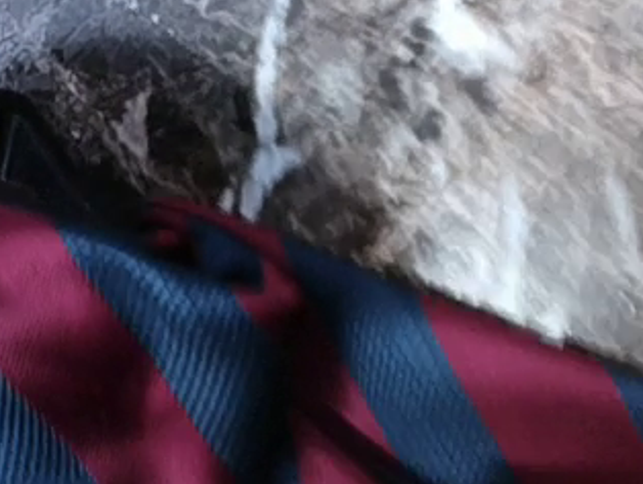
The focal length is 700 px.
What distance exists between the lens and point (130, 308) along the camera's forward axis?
9.7 cm

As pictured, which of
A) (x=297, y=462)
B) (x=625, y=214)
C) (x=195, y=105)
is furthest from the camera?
(x=195, y=105)

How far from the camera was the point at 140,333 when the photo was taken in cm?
9.8

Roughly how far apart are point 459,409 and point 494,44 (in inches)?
2.14

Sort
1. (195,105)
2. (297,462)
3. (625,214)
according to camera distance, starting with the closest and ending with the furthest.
(625,214)
(297,462)
(195,105)

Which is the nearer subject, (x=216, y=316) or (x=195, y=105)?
(x=216, y=316)

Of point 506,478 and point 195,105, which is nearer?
point 506,478

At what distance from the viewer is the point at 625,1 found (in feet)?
0.281

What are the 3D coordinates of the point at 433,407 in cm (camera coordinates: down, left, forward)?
(2.5, -1.7, 10.5)

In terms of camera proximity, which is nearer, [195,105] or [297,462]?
[297,462]

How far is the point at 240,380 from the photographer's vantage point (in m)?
0.102

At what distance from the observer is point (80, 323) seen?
96 mm

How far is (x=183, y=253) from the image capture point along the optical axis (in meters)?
0.124

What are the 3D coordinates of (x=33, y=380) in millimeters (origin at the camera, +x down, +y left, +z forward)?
(20, 41, 95)

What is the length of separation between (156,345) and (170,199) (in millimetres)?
51

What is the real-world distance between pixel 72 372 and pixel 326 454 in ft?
0.141

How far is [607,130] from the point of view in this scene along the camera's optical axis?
9.0cm

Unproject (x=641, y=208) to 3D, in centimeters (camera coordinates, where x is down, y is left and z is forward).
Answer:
(-0.4, -4.3, 8.8)

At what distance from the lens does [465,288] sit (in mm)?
106

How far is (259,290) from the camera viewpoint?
10.7cm

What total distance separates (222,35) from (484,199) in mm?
62

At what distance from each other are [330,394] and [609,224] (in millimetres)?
52

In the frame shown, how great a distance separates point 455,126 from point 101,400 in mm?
67
